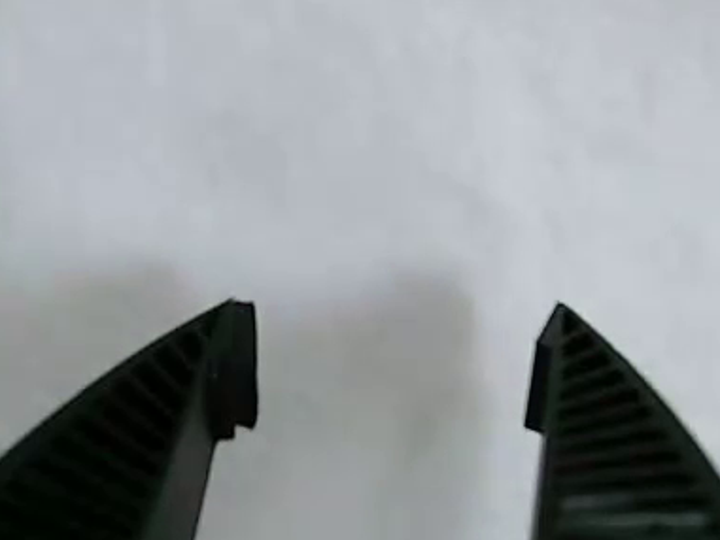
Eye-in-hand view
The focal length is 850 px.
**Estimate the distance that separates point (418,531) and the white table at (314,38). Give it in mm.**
83 mm

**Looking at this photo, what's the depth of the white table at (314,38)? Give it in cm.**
14.3 cm

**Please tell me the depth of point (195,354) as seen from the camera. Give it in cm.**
11.8 cm

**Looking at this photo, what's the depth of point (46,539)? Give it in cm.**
8.5 cm

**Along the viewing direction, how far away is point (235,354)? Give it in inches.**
4.8 in

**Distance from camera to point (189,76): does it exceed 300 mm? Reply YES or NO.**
NO

